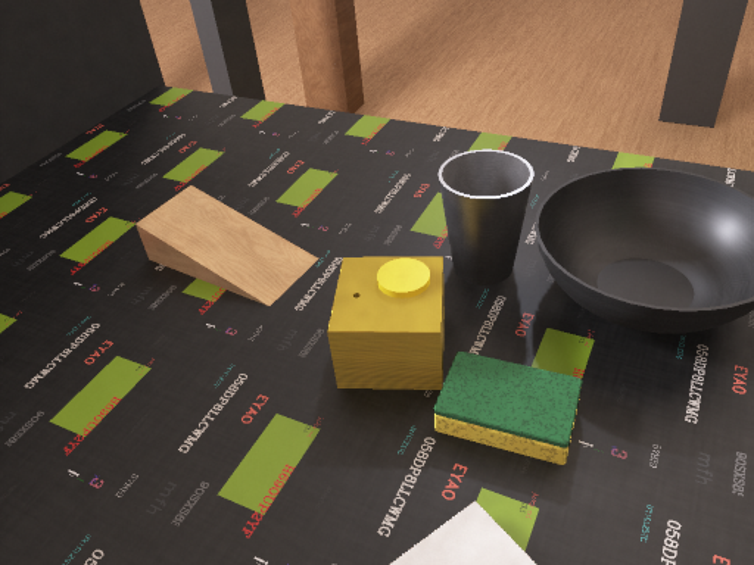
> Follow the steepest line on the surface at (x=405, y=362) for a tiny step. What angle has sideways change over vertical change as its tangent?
0°
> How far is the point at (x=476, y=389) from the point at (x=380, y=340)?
3.1 inches
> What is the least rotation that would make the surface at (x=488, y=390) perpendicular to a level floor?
90°
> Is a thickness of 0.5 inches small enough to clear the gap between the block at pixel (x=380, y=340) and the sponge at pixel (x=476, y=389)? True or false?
False
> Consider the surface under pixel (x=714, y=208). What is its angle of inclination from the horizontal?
66°
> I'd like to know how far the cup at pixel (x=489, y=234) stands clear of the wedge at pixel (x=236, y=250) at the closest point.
5.2 inches
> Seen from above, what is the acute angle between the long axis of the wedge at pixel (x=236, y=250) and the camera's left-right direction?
32°
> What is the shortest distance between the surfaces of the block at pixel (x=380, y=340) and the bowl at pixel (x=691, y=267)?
3.1 inches
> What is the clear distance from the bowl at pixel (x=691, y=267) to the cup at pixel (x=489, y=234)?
0.4 inches
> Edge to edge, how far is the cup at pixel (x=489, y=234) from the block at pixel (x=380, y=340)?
1.5 inches
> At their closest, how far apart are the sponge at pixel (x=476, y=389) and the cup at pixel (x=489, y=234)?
4.2 inches
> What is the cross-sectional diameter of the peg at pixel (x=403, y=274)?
1.6 inches
